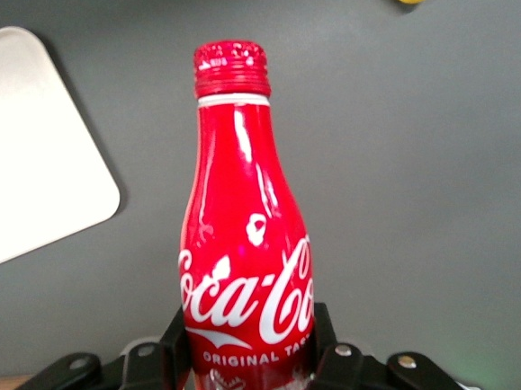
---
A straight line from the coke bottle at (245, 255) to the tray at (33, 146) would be 48.8 centimeters long.
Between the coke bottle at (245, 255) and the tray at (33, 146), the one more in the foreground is the coke bottle.
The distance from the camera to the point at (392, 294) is 58.2 centimeters.
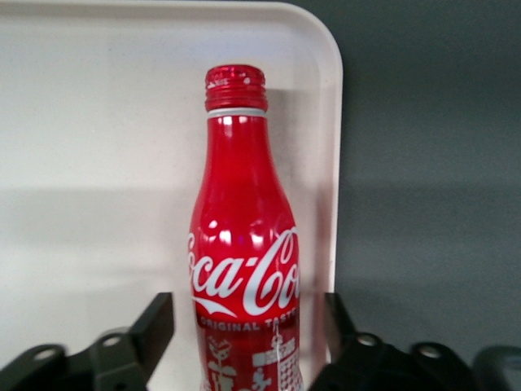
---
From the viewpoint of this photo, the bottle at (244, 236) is 12.6 centimeters away.
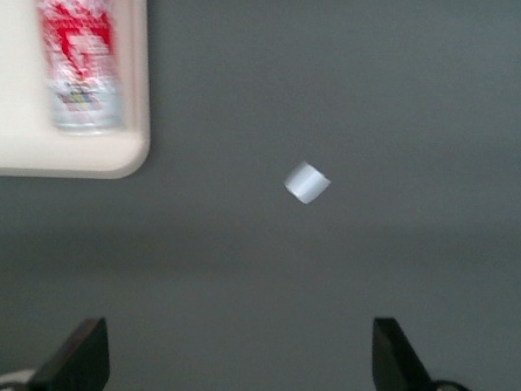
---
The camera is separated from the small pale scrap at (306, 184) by 39.6 centimeters.
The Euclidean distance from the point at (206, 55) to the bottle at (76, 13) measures 10.2 centimeters.
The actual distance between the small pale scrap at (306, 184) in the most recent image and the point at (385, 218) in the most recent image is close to 8.0 centimeters.
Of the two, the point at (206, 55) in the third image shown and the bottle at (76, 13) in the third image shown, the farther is the point at (206, 55) in the third image shown.
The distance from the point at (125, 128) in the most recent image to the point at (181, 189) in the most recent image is 7.0 centimeters.
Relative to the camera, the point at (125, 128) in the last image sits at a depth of 37.6 centimeters.
